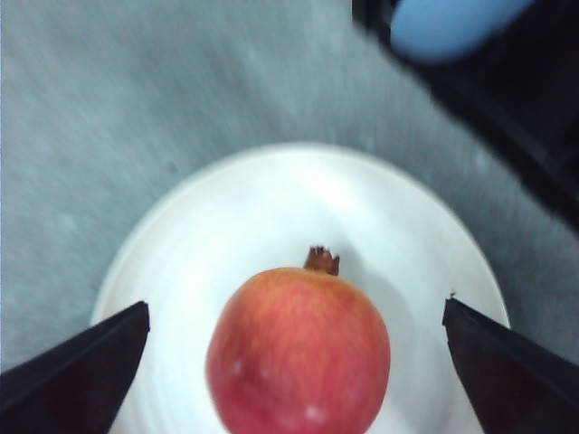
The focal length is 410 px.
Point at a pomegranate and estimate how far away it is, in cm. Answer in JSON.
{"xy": [298, 354], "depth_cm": 13.6}
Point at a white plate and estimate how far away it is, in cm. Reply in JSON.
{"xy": [248, 216], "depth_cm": 23.6}
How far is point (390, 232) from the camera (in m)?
0.22
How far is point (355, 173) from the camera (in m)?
0.22
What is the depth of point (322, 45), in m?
0.27
